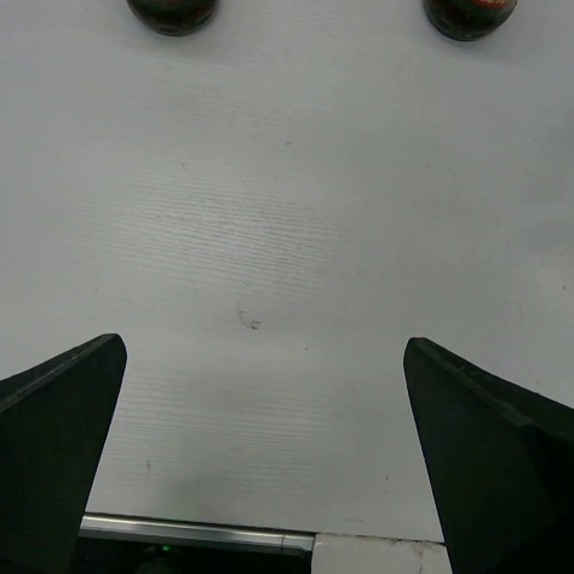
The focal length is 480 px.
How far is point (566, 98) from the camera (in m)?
0.35
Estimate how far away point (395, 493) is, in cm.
32.9
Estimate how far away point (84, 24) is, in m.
0.32
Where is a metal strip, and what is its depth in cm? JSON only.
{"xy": [97, 526], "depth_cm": 31.2}
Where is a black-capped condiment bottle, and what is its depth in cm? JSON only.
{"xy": [463, 16], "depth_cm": 31.9}
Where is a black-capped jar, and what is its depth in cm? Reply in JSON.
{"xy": [172, 13], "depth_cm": 29.9}
